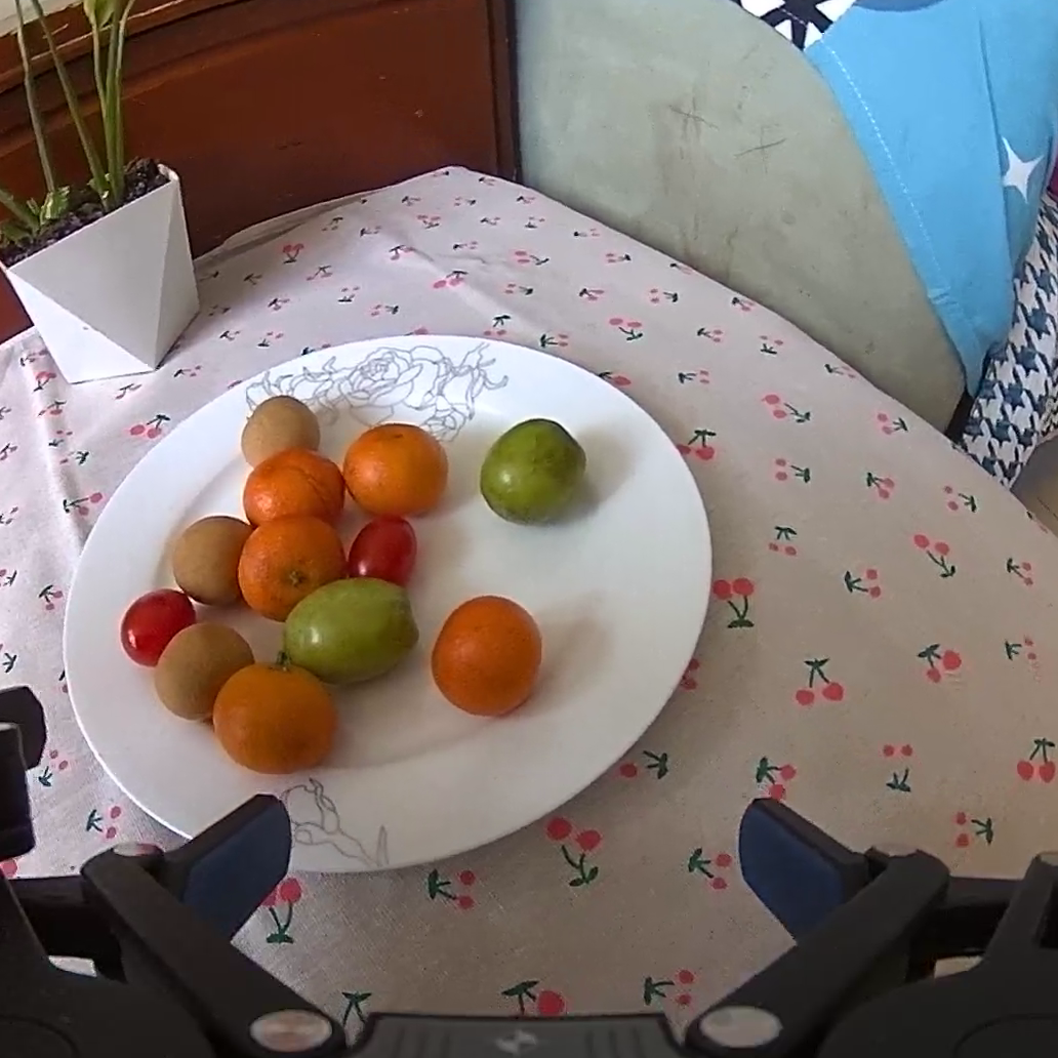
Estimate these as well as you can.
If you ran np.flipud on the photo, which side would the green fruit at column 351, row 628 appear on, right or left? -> Left
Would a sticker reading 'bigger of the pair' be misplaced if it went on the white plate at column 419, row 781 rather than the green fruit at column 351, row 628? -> No
